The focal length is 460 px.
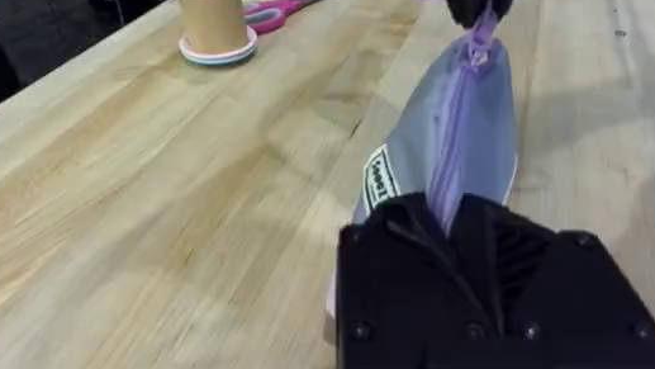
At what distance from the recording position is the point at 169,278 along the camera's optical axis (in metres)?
0.282

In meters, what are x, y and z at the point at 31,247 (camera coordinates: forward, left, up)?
(0.300, 0.193, -0.041)

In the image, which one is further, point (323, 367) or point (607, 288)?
point (323, 367)

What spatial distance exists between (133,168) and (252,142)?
0.094 metres

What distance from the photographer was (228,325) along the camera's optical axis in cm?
26.0

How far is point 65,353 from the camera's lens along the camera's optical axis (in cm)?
24.8

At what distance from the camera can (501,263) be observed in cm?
12.7

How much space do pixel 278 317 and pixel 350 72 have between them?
27.7 centimetres

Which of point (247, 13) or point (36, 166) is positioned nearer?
point (36, 166)

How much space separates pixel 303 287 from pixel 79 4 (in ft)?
9.221

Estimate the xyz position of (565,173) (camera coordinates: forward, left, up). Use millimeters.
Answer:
(352, -182, 9)

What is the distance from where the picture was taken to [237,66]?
46.9 cm

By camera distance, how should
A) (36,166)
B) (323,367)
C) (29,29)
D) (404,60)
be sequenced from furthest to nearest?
(29,29)
(404,60)
(36,166)
(323,367)

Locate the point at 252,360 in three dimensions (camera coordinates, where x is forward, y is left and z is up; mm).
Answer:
(245, 39, -93)

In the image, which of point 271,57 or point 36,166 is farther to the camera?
point 271,57

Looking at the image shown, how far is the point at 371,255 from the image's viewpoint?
0.134m

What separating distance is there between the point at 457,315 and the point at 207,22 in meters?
0.403

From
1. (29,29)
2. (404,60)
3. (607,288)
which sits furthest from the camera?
(29,29)

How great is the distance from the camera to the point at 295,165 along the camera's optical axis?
35.8 centimetres

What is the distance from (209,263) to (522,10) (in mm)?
496

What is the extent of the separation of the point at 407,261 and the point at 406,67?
36.8cm

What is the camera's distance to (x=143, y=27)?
53.7 cm

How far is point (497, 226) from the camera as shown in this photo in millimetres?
140
